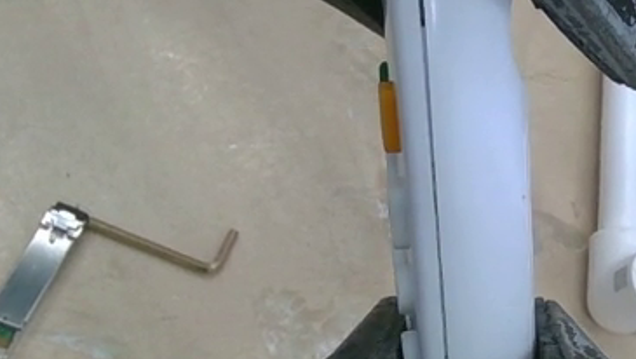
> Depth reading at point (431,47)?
roughly 9.8 cm
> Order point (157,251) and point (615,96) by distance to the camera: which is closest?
point (157,251)
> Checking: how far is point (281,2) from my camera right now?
roughly 38.6 cm
